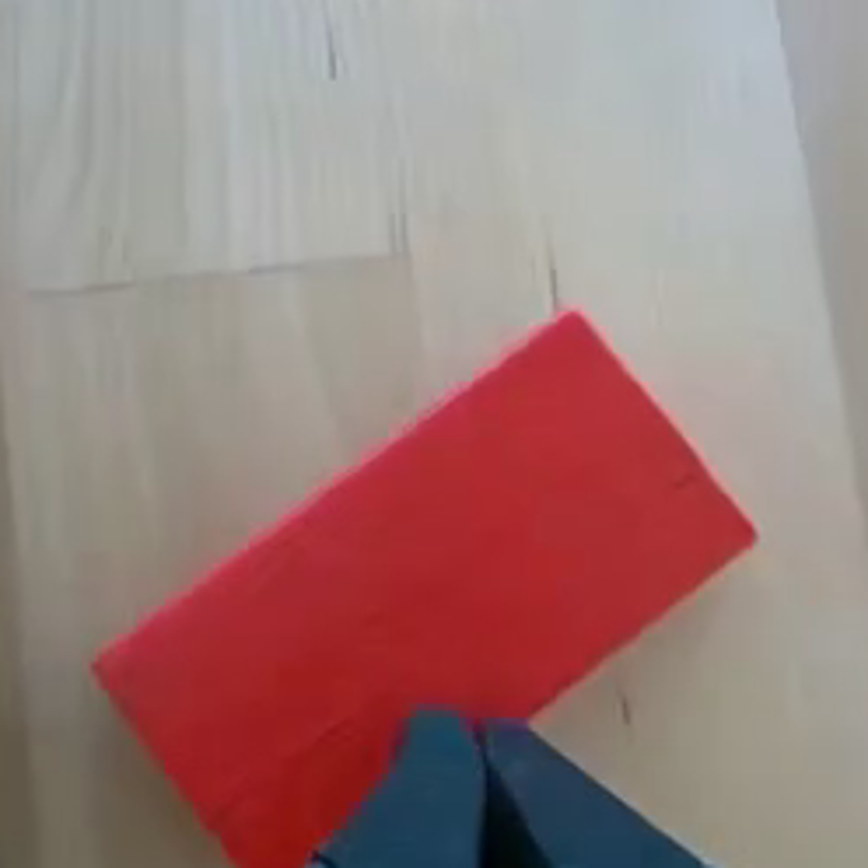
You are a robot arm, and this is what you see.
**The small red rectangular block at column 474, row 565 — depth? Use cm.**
10.3 cm

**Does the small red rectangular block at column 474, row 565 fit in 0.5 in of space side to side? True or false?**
false

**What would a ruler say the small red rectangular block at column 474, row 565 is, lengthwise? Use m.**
0.055 m

